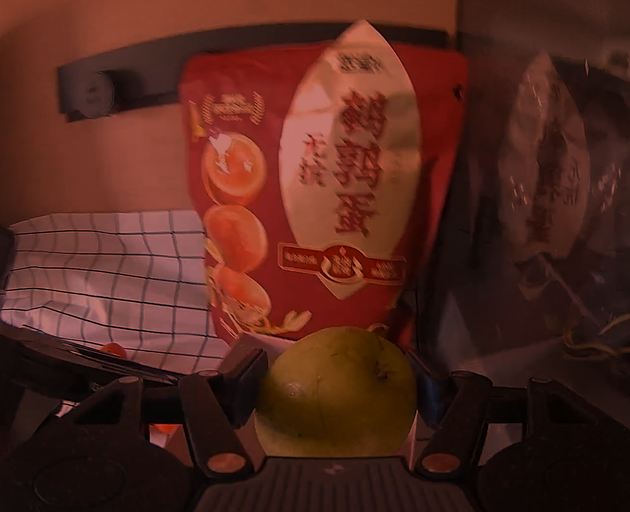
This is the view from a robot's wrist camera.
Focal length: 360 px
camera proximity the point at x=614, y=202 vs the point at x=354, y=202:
the point at x=614, y=202
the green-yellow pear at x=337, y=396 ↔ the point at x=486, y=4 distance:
35 centimeters
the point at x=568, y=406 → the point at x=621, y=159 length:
16 centimeters
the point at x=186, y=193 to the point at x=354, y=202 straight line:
25 centimeters
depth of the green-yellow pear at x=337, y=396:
10 centimeters
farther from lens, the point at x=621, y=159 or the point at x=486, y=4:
the point at x=486, y=4
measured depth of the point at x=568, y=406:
7 centimeters
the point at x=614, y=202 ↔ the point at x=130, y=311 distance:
53 centimeters
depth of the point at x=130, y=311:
45 centimeters
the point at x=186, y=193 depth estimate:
45 centimeters
